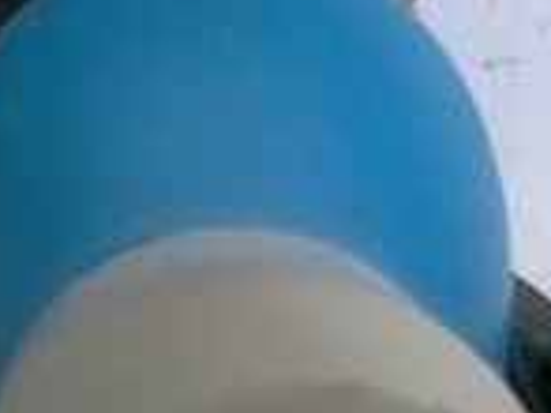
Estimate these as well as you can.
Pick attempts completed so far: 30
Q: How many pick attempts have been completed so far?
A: 30 pick attempts.
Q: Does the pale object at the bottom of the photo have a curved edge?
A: Yes, it does.
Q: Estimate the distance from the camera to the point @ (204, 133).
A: About 7.5 cm.
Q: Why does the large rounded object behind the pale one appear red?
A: It is blue, not red.
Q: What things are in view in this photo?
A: A large rounded blue object, a pale rounded object in front of it, a white surface with small dark specks, and some dark areas at the edges are in view.
